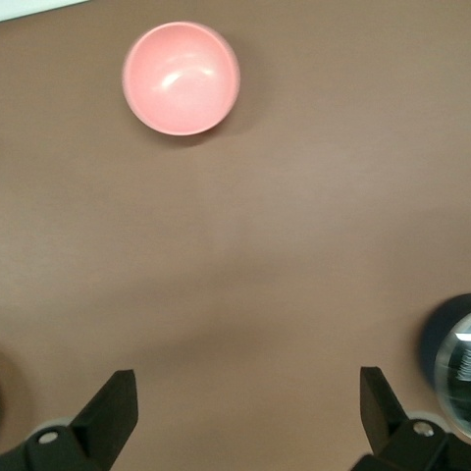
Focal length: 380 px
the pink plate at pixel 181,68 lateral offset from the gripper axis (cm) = 10.8 left
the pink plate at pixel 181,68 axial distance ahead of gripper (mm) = 363
